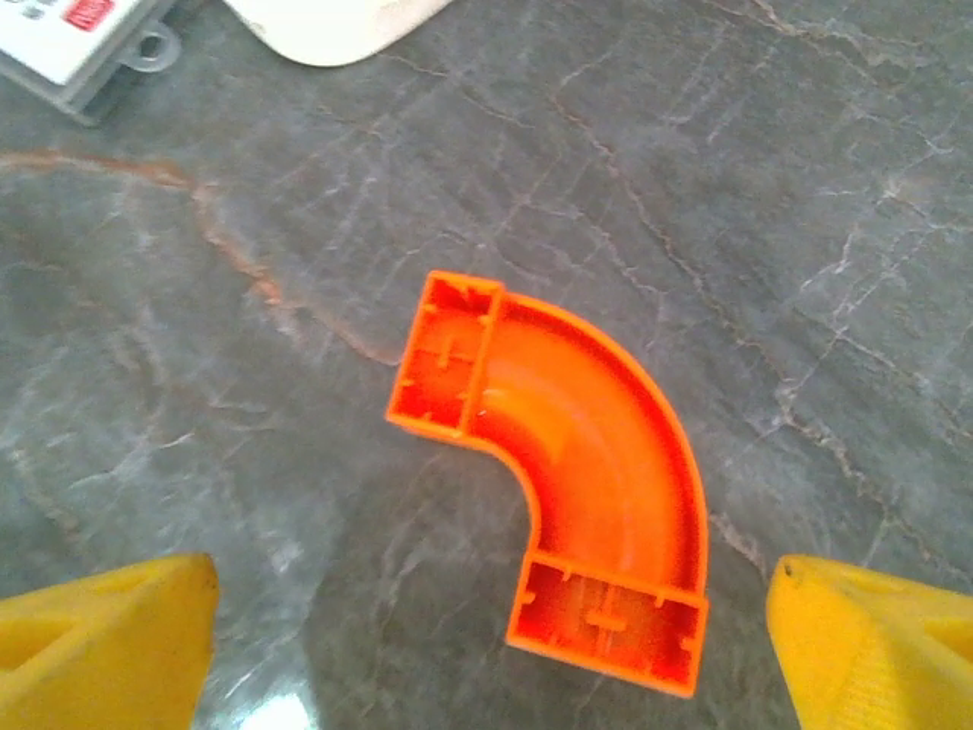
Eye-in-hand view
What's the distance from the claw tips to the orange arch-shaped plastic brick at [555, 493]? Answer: 2.5 cm.
